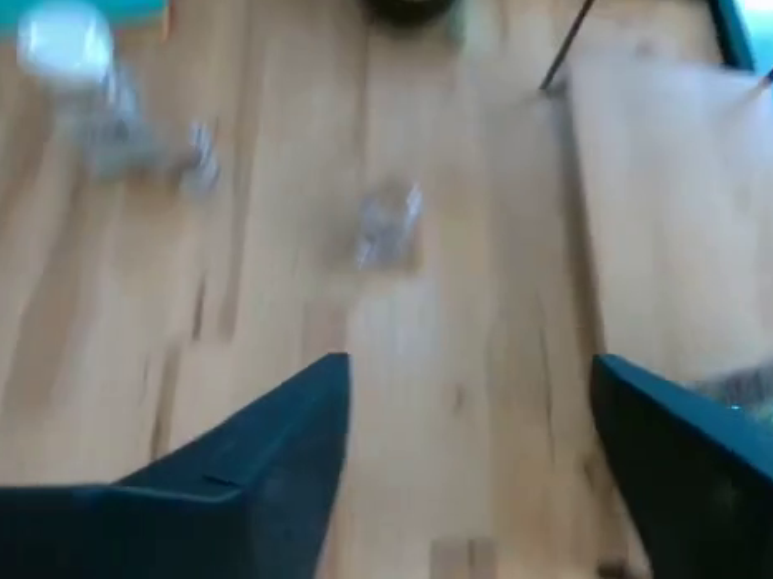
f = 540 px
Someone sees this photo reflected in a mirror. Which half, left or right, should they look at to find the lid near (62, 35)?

right

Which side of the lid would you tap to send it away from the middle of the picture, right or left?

right

